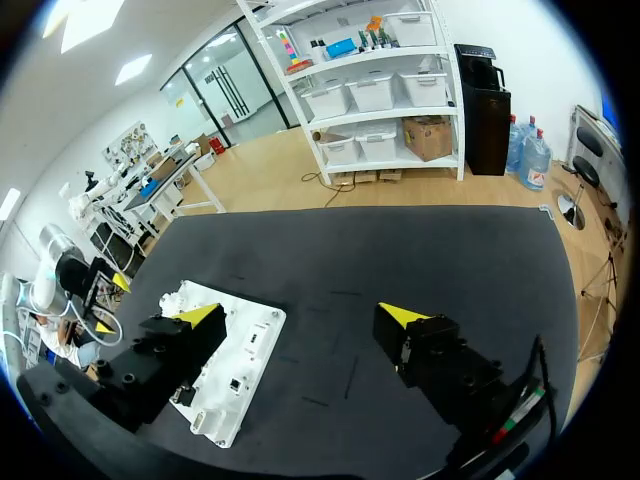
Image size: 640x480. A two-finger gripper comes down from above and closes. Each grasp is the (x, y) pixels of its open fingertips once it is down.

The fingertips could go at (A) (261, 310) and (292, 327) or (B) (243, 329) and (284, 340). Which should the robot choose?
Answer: B

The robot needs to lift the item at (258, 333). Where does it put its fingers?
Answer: [[242, 331], [281, 352]]

